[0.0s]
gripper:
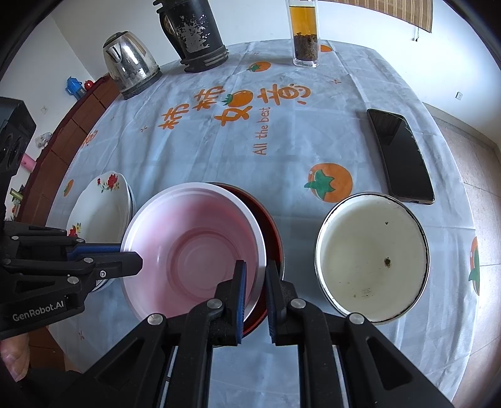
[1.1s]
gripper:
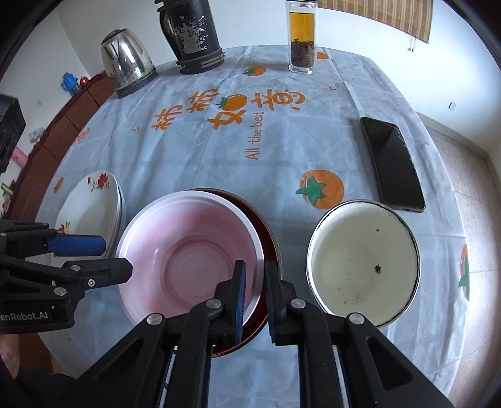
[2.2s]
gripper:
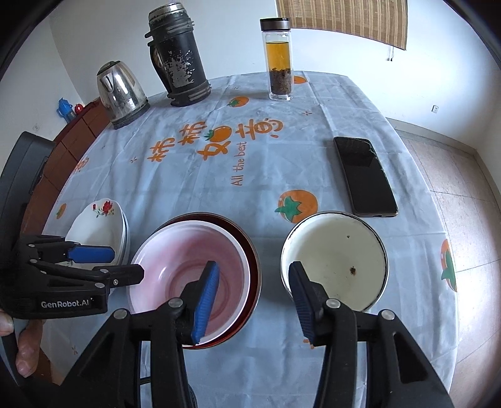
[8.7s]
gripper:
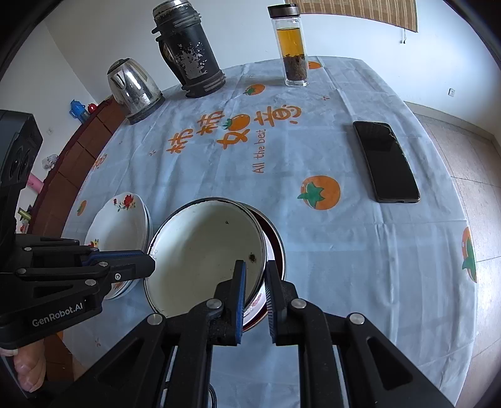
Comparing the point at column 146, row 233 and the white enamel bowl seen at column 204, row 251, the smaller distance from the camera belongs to the white enamel bowl seen at column 204, row 251.
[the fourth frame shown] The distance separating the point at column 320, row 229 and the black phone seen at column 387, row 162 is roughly 151 mm.
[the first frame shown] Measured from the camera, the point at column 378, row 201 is 142 mm away.
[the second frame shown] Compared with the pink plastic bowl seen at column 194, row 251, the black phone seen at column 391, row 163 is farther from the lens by 36 mm.
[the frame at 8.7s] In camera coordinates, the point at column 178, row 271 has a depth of 165 mm.
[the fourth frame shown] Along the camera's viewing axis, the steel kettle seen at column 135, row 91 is 455 mm out.
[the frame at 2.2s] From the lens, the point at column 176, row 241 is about 189 mm away.
